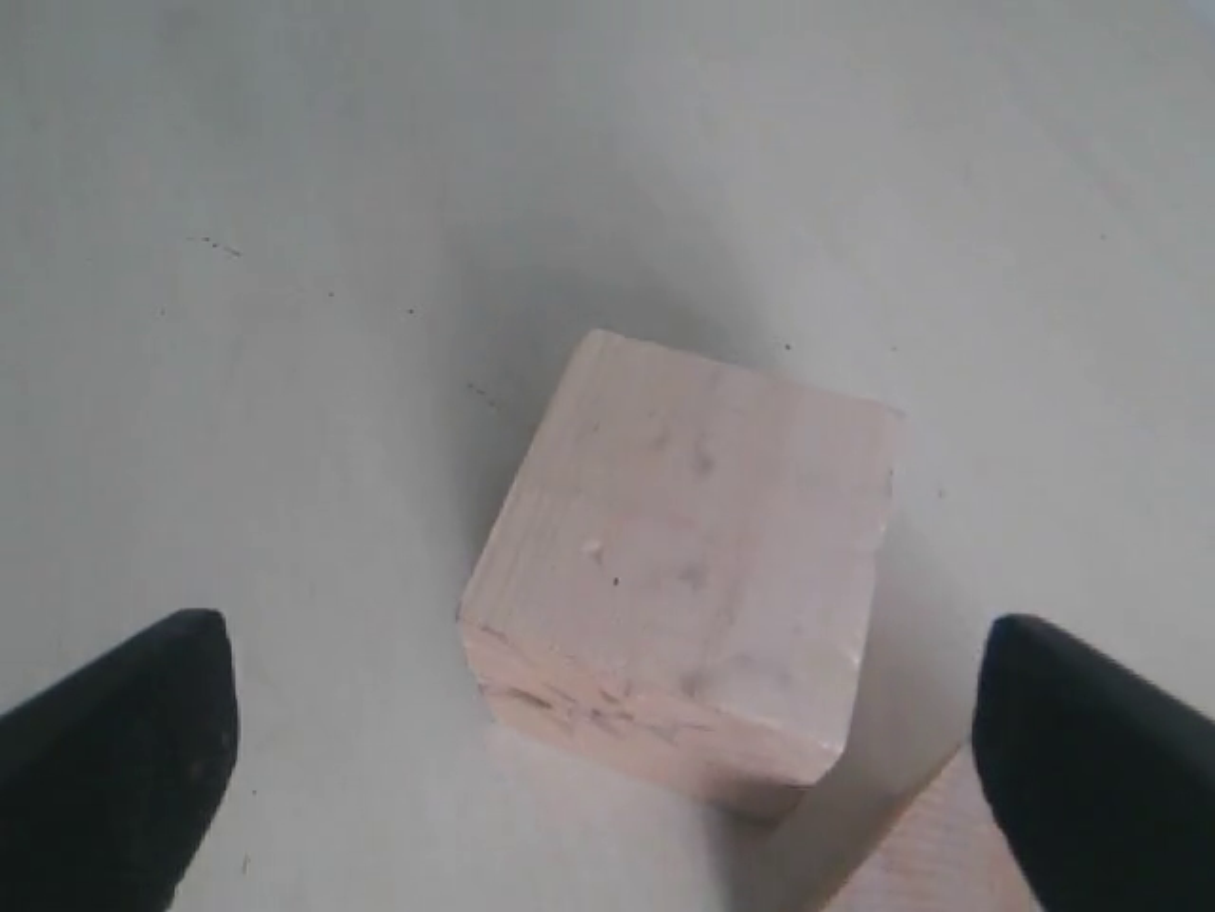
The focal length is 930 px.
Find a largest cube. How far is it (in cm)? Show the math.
Location: (684, 580)
Opposite edges: (496, 523), (869, 622)
Size in pixels = √((869 − 496)² + (622 − 523)²) = 386 px
Real size ≈ 7.4 cm
Depth = focal length × real size / size in pixels = 930 × 7.4 / 386 = 17.8 cm
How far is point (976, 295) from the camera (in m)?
0.33
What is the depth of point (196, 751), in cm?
9.3
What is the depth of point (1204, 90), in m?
0.38
